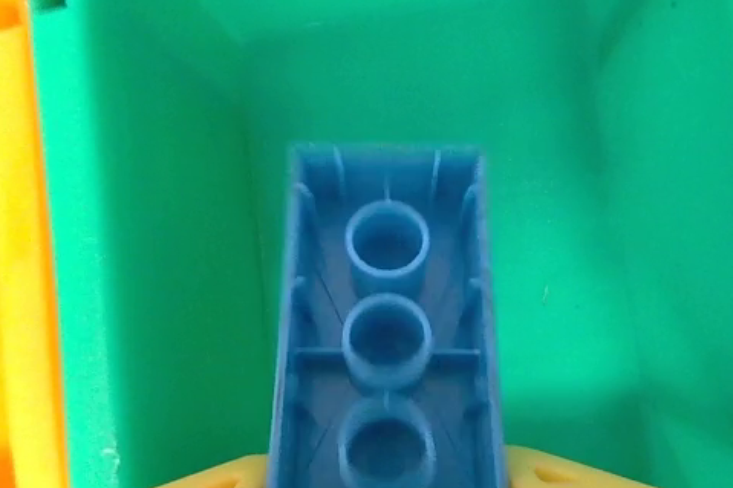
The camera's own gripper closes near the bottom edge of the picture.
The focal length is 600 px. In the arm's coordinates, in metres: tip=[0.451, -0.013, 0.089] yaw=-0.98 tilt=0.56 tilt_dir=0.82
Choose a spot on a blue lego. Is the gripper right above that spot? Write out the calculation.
Blue lego: at (384, 363)
Spot straight below the gripper: (385, 480)
Error right in the picture ~ 0.001 m
Error up in the picture ~ 0.017 m
Picture right, in the arm's axes = (cos(yaw), sin(yaw)) = (cos(-0.98), sin(-0.98)) = (0.557, -0.830)
Picture up, in the arm's axes = (-sin(yaw), cos(yaw)) = (0.830, 0.557)
Move = error right * picture right + error up * picture up = 0.001 * (0.557, -0.830) + 0.017 * (0.830, 0.557) = (0.015, 0.009) m
Goal = tip + move = (0.451, -0.013) + (0.015, 0.009) = (0.466, -0.004) m
Distance to move = sqrt(0.015**2 + 0.009**2) = 0.017 m
Lined up (within 0.02 m)? 0.017 < 0.02, so yes
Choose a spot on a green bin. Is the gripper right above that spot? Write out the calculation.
Green bin: at (622, 193)
Spot straight below the gripper: (385, 480)
Error right in the picture ~ 0.052 m
Error up in the picture ~ 0.054 m
Picture right, in the arm's axes = (cos(yaw), sin(yaw)) = (cos(-0.98), sin(-0.98)) = (0.557, -0.830)
Picture up, in the arm's axes = (-sin(yaw), cos(yaw)) = (0.830, 0.557)
Move = error right * picture right + error up * picture up = 0.052 * (0.557, -0.830) + 0.054 * (0.830, 0.557) = (0.074, -0.013) m
Goal = tip + move = (0.451, -0.013) + (0.074, -0.013) = (0.525, -0.026) m
Distance to move = sqrt(0.074**2 + (-0.013)**2) = 0.075 m
Lined up (within 0.02 m)? 0.075 >= 0.02, so no
